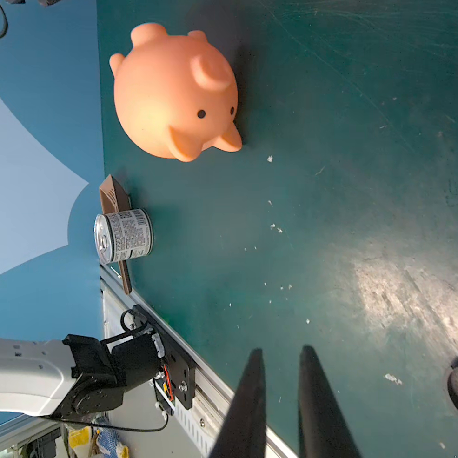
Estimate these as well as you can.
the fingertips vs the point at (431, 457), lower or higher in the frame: higher
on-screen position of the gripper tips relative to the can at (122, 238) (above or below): below
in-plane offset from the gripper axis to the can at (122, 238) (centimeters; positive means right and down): (-22.6, 17.1)
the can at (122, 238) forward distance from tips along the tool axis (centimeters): 32.7
